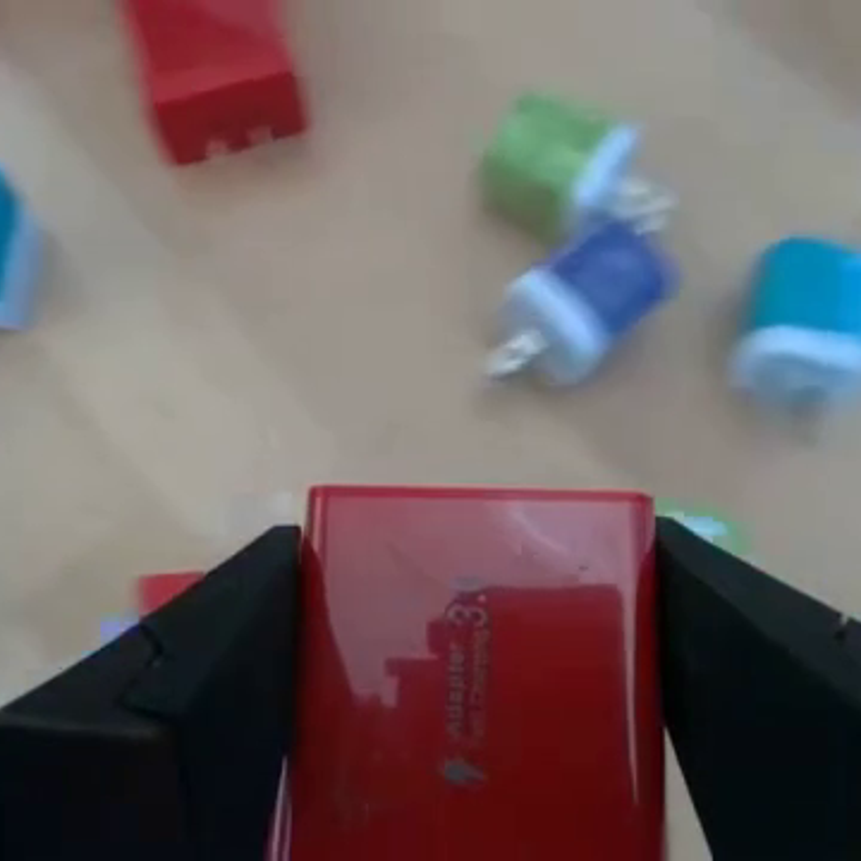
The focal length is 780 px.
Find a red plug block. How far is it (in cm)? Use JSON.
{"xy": [211, 51], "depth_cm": 21.9}
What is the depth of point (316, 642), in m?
0.088
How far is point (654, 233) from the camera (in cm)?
22.9
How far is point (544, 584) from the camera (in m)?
0.089
